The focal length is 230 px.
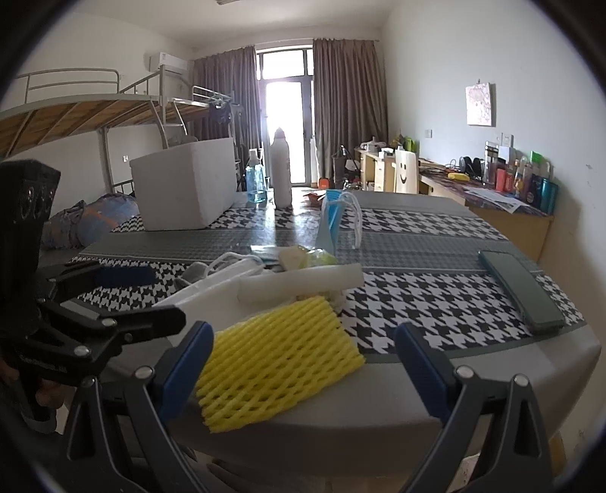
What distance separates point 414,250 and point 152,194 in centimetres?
47.3

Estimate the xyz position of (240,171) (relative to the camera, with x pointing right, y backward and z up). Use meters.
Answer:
(-1.044, -3.584, 1.445)

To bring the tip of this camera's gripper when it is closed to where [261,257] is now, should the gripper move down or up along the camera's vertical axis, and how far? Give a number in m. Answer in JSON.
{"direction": "up", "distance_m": 0.037}

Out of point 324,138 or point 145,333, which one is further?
point 324,138

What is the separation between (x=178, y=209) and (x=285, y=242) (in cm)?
22.6

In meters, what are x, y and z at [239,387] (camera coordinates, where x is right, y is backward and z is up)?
(-0.038, -0.120, -0.077)

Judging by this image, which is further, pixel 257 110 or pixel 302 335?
pixel 257 110

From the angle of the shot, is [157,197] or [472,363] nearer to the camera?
[472,363]

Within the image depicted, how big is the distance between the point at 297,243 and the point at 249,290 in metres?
0.160

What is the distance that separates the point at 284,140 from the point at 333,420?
1.501ft

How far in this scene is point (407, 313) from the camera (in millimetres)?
197

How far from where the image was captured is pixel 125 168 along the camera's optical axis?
2099 millimetres

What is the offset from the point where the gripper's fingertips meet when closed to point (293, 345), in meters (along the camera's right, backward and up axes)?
(-0.007, -0.012, -0.019)

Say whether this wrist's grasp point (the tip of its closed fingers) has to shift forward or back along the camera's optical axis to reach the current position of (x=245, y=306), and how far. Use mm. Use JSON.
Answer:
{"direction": "forward", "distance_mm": 53}

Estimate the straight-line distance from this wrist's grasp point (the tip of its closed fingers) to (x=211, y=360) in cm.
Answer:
6.5

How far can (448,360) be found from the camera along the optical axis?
7.0 centimetres

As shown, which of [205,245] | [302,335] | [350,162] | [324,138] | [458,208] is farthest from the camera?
[324,138]

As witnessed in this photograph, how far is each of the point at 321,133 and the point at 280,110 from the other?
0.842 metres

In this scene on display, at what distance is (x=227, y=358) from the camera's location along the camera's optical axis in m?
0.132

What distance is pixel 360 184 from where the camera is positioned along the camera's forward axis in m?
2.747

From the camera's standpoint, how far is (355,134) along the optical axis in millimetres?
3319

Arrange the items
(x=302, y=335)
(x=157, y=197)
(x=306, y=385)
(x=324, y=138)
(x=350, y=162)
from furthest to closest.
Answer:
(x=324, y=138) → (x=350, y=162) → (x=157, y=197) → (x=302, y=335) → (x=306, y=385)

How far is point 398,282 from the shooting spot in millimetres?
240

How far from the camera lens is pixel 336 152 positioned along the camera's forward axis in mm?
3444

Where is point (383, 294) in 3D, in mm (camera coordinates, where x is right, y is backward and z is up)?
(81, -225, -36)

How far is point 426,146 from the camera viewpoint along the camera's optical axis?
1910 millimetres

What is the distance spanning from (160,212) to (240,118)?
367.0 cm
